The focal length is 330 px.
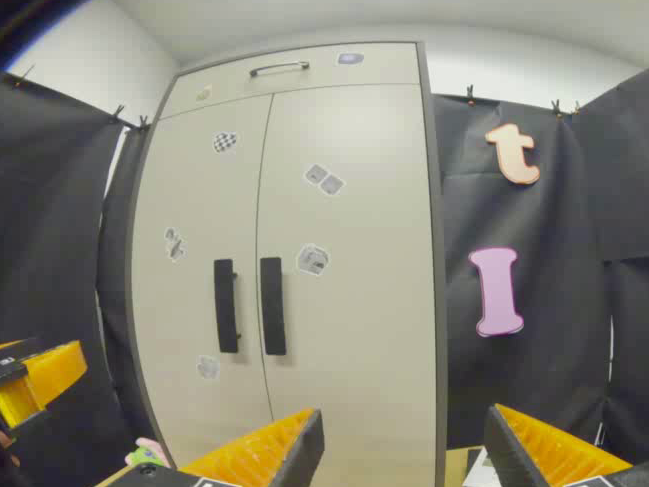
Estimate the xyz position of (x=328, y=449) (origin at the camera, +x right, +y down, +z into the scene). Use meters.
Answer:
(-0.013, 0.368, 0.417)

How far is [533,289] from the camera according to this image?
2.832 ft

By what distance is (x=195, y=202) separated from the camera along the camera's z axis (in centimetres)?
50.0

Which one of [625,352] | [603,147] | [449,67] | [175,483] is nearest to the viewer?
[175,483]

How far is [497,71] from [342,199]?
1.31 meters

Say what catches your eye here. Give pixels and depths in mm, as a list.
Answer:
- shoe cabinet [296,263]: 457 mm

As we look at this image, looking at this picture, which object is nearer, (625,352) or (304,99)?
(304,99)

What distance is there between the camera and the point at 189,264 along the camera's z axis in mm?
484

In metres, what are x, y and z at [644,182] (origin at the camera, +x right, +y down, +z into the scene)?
(0.945, -0.280, 0.604)

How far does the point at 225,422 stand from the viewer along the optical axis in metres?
0.44

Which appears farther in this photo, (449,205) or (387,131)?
(449,205)

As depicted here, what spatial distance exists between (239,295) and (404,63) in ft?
1.74

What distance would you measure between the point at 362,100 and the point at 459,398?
973 mm

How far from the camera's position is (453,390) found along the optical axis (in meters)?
0.85

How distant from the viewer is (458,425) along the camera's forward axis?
82.0 cm

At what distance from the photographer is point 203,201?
1.636ft

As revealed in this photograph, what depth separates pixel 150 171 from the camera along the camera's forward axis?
0.53 meters

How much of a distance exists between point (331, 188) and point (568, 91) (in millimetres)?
1425
